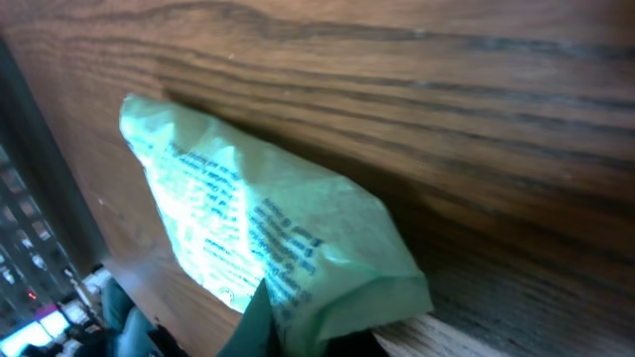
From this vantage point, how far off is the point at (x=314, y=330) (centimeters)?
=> 6.6 cm
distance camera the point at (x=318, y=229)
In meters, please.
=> 0.074 m
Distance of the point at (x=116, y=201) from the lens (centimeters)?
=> 28.9 cm
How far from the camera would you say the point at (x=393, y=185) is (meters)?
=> 0.076 m
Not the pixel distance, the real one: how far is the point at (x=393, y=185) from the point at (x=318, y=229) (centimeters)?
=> 2.0 cm
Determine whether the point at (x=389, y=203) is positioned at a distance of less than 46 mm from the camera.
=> No
